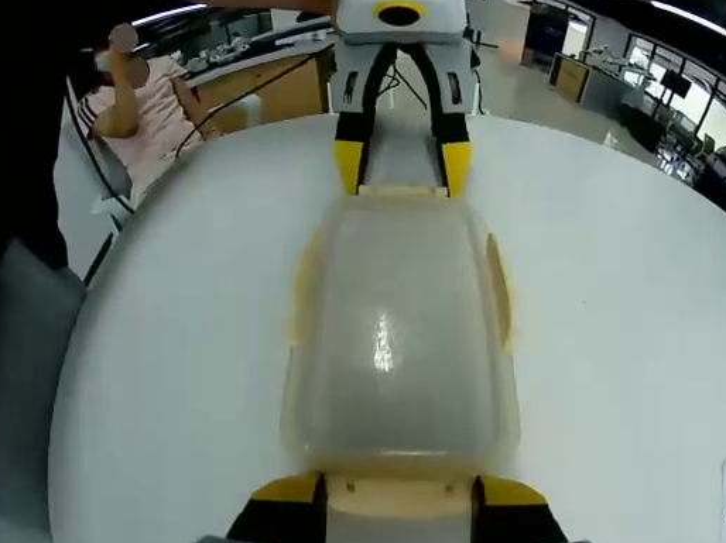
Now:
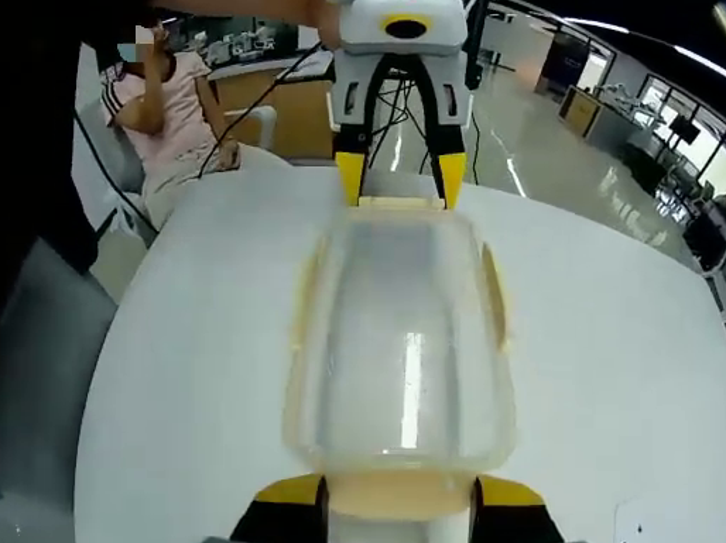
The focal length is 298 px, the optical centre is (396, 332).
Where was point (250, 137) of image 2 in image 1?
[236, 126]
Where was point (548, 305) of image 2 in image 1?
[606, 229]
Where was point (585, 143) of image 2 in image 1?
[580, 107]
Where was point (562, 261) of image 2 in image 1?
[604, 187]
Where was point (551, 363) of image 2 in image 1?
[629, 294]
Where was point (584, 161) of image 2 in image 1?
[581, 126]
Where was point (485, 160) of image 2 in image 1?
hidden
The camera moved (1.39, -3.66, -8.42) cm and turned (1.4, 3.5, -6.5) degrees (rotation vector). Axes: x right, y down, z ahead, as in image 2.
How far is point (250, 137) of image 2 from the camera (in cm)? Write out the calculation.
In image 1: (236, 126)
Lens distortion: too large to triangulate
Estimated depth ≈ 76.4 cm
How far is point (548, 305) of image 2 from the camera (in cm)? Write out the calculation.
In image 1: (606, 229)
Lens distortion: too large to triangulate
Estimated depth ≈ 31.1 cm
